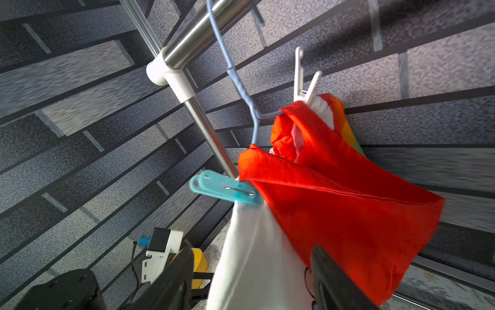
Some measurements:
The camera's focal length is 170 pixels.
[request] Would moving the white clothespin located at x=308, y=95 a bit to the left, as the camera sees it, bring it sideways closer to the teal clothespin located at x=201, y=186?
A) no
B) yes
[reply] B
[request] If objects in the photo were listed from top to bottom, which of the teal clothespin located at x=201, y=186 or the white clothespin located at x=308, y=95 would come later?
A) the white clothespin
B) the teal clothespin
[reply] B
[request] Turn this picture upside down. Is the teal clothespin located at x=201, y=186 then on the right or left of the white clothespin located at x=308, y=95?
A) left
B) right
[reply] B
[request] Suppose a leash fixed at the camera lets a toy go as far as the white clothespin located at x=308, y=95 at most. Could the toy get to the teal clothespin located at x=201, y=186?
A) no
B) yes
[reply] B
